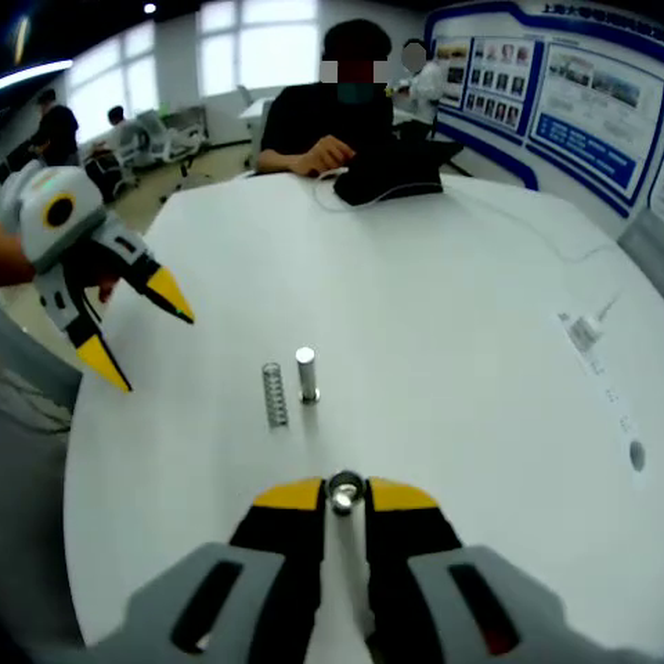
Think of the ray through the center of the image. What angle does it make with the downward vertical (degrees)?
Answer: 40
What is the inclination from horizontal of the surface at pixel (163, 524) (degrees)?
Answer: 0
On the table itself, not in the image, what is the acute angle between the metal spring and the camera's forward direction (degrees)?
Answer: 14
